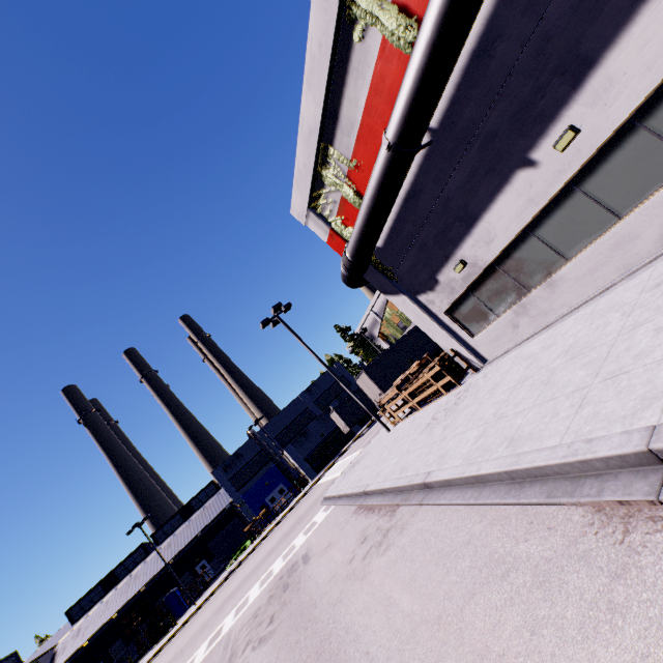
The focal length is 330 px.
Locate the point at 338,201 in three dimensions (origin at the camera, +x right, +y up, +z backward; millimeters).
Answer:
(276, 5337, -13609)

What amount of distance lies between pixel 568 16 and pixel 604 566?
29.3 ft

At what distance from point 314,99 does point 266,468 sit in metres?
45.3

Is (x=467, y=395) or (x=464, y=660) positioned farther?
(x=467, y=395)

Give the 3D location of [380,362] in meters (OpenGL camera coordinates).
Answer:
(3.90, -2.42, -26.28)

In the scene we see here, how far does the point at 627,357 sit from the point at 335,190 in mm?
11305

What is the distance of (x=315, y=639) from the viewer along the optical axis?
248 inches

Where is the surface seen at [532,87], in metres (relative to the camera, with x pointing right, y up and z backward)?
(4.39, 5.32, -7.22)

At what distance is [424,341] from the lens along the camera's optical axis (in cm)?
2794

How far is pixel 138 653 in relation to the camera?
128 feet

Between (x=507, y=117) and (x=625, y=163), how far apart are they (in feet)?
8.81

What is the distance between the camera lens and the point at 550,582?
321 centimetres

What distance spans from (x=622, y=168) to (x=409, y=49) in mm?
5764

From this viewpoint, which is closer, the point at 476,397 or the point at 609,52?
the point at 609,52

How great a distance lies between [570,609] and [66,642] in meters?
59.4

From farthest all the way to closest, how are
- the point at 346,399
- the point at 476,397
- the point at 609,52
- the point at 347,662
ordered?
the point at 346,399 → the point at 476,397 → the point at 609,52 → the point at 347,662

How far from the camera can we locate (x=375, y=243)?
12445 millimetres

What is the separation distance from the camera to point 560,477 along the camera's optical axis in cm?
419

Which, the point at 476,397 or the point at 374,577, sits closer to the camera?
the point at 374,577

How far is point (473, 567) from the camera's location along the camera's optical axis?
4285mm

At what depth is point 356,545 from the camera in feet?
28.6

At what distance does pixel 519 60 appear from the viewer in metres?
7.12

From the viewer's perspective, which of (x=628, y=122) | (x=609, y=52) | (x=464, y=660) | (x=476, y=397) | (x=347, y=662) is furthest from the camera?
(x=476, y=397)
